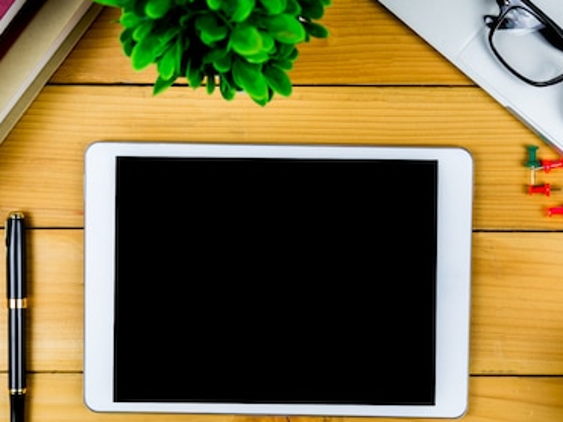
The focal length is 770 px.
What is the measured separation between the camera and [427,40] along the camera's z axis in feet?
2.28

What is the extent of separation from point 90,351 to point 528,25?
49 centimetres

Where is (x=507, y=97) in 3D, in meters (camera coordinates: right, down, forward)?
(0.20, -0.10, 0.68)

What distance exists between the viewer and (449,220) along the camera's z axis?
0.69 m

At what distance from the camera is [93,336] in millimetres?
717

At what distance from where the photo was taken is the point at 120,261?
27.2 inches

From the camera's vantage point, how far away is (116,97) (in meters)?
0.74

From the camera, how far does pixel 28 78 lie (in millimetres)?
690

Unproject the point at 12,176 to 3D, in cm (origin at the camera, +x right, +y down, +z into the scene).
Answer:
(-25, -3, 75)

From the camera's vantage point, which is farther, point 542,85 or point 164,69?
point 542,85

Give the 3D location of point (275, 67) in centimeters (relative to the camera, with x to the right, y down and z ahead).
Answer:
(0, -11, 58)

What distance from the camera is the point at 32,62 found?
685mm

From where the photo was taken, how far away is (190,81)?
570 millimetres

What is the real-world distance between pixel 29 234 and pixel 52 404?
16 centimetres

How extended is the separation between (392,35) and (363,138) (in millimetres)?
99

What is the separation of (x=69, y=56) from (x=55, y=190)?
125 millimetres

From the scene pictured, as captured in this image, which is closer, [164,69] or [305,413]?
[164,69]

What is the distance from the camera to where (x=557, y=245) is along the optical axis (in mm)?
706

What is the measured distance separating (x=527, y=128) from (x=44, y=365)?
507 millimetres

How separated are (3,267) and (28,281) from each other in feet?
0.10

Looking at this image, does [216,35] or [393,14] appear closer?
[216,35]
